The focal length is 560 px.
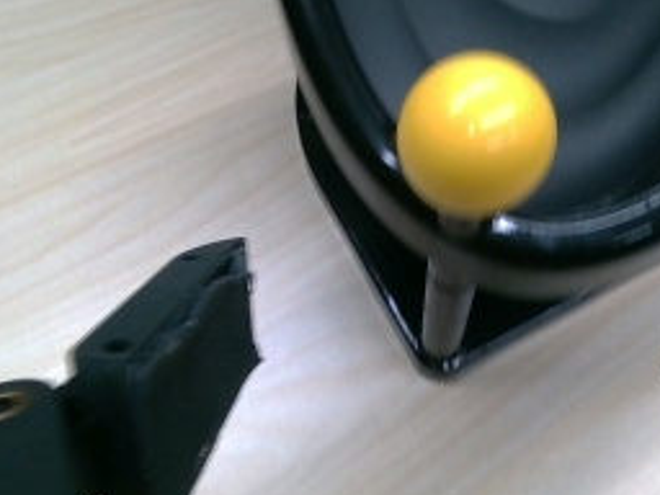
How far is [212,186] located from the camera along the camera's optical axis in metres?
0.28

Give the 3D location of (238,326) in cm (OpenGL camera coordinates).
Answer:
(-1.4, -1.3, -9.2)

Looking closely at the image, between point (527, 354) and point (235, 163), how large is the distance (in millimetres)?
163

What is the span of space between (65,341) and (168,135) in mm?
110

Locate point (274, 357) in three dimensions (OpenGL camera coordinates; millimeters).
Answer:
(-21, -44, -231)

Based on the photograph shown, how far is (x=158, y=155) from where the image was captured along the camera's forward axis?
0.949ft

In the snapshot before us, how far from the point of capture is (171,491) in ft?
0.24

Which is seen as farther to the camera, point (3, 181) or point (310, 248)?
point (3, 181)

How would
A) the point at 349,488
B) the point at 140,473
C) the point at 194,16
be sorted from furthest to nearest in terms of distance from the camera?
the point at 194,16
the point at 349,488
the point at 140,473

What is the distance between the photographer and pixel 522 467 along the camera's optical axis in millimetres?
198

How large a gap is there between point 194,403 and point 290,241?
179mm

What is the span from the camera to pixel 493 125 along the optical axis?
8.3cm

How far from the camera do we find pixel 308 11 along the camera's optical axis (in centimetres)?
11.6

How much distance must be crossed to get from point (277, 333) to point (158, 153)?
0.12m

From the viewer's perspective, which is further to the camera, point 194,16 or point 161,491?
point 194,16

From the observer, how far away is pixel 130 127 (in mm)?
301

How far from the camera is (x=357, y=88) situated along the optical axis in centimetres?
11.2

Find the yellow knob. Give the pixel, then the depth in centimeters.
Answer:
(478, 132), 8.4 centimeters
